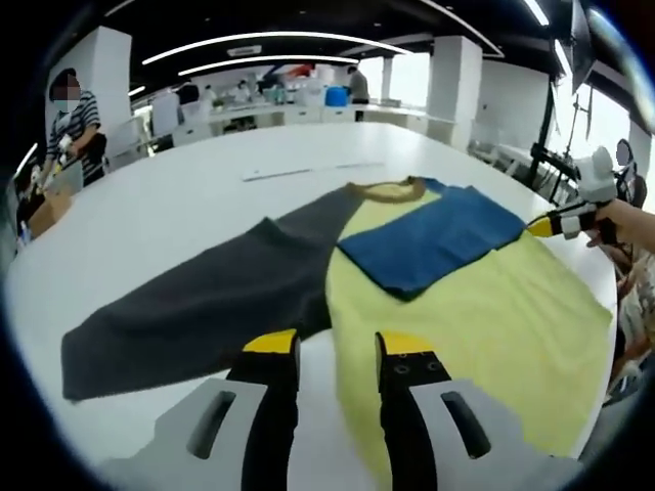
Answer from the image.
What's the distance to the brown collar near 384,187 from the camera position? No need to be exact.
~32 centimeters.
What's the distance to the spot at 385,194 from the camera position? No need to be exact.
~30 centimeters.
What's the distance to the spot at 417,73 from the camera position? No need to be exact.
~399 centimeters.
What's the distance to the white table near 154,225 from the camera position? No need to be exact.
~23 centimeters.
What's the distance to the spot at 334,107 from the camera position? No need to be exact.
~204 centimeters.
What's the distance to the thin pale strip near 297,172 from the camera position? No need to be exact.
~37 centimeters.
